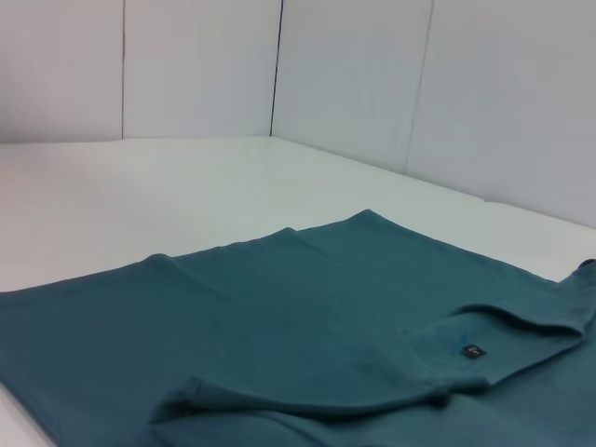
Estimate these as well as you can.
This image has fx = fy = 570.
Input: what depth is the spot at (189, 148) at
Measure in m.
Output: 1.145m
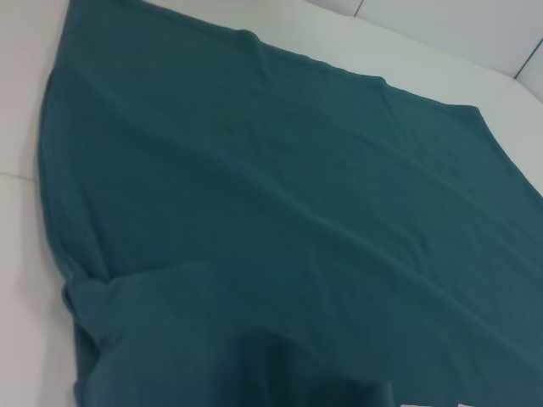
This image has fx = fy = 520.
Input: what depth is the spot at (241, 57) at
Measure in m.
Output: 0.562m
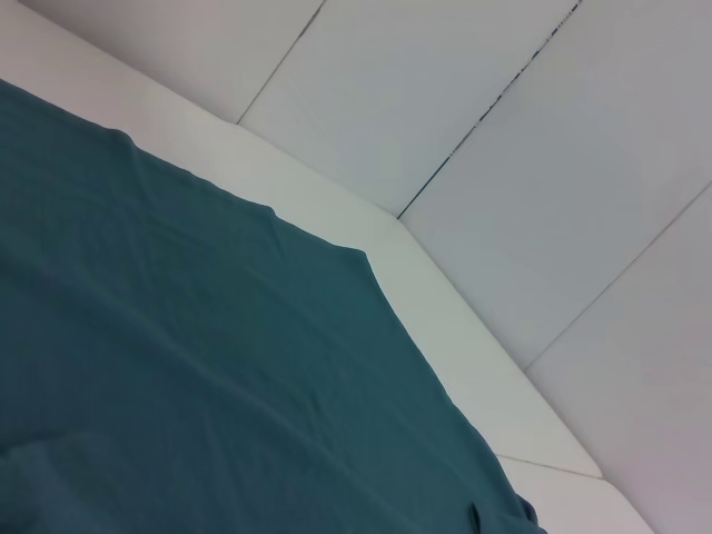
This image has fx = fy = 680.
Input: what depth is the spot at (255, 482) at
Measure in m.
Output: 0.393m
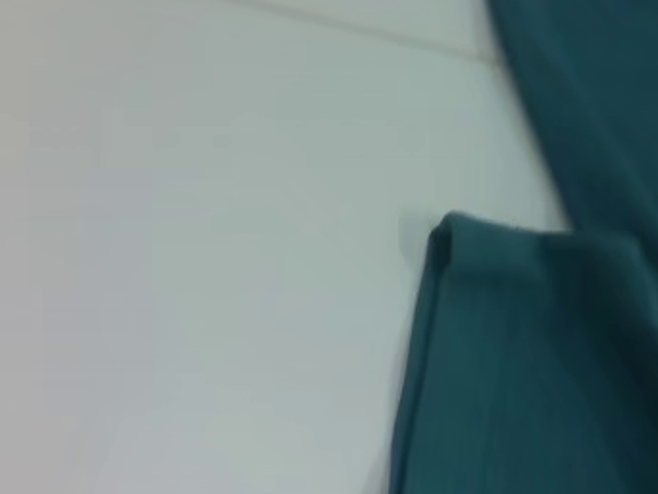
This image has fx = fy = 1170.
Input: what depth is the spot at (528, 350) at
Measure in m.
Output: 0.314m
